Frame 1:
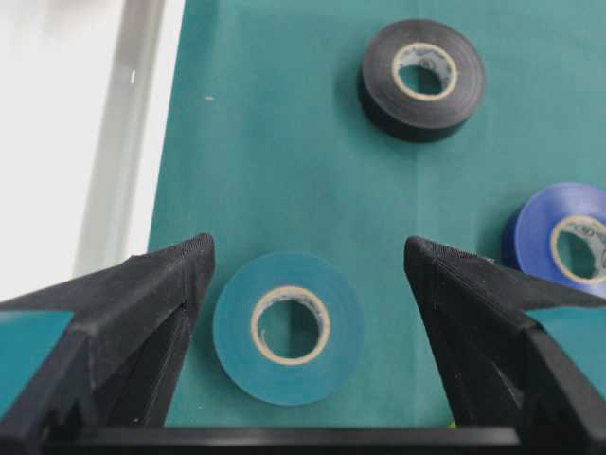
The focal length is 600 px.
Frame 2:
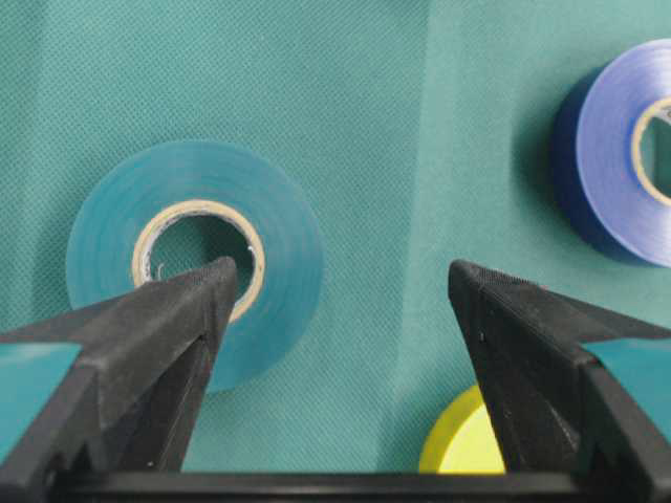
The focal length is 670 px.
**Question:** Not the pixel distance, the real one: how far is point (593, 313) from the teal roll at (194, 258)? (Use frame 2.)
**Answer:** Approx. 12 centimetres

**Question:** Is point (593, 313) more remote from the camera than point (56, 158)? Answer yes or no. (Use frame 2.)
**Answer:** No

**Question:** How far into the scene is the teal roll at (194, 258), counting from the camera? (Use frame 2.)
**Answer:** Approx. 21 centimetres

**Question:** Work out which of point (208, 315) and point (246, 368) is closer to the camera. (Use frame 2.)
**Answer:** Point (208, 315)

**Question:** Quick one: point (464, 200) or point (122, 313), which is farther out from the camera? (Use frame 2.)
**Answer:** Point (464, 200)

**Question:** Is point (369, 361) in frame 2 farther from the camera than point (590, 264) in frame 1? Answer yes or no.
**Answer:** No

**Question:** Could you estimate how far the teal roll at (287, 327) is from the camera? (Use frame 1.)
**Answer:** Approx. 30 centimetres

